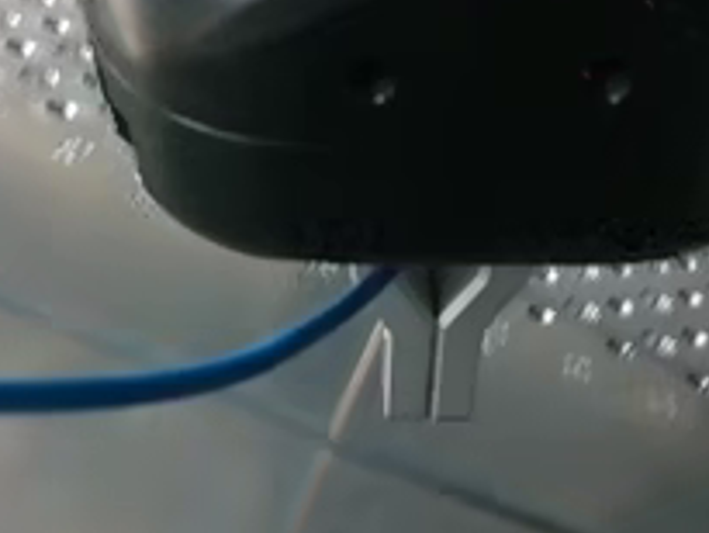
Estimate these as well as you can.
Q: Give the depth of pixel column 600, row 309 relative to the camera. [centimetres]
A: The distance from the camera to pixel column 600, row 309 is 25.5 centimetres.
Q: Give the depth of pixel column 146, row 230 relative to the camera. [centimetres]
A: The distance from the camera to pixel column 146, row 230 is 21.6 centimetres.
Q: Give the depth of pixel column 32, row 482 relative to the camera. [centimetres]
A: The distance from the camera to pixel column 32, row 482 is 15.1 centimetres.
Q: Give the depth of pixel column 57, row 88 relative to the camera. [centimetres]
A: The distance from the camera to pixel column 57, row 88 is 25.2 centimetres.
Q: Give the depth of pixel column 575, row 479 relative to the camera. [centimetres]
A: The distance from the camera to pixel column 575, row 479 is 19.7 centimetres.
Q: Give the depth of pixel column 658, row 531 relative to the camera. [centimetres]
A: The distance from the camera to pixel column 658, row 531 is 19.2 centimetres.
